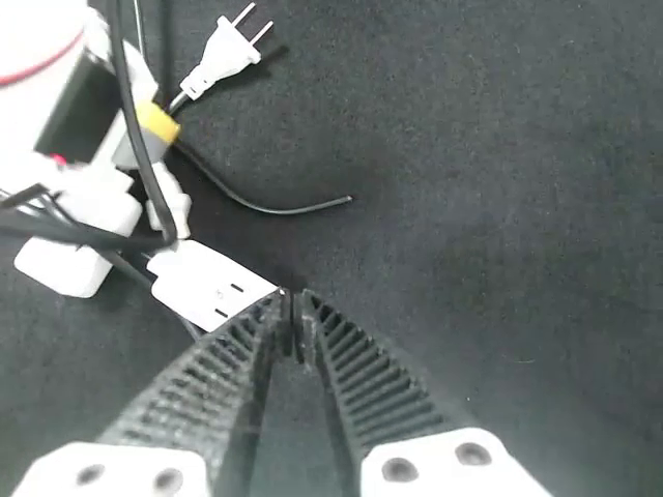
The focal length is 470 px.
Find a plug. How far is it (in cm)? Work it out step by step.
Location: (229, 52)
Edges: (207, 42), (246, 65)
Apparent span = √((246 - 207)² + (65 - 42)²) = 45 px
True span ≈ 2.2 cm
Depth = focal length × true span / apparent span = 470 × 2.2 / 45 = 23.0 cm
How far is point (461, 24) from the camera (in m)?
0.232
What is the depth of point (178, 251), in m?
0.189
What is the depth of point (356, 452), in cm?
8.1
